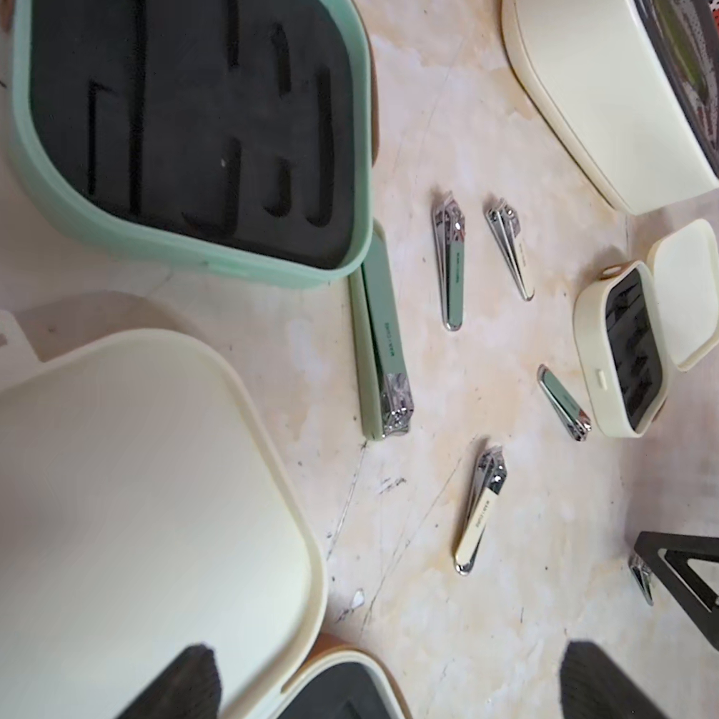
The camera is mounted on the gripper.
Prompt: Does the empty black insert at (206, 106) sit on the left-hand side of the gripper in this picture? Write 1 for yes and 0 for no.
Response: 1

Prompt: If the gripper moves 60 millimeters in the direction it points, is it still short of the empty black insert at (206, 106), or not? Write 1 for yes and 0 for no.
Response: 1

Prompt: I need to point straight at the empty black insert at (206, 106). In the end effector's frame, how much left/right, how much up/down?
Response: left 54 millimeters, up 96 millimeters

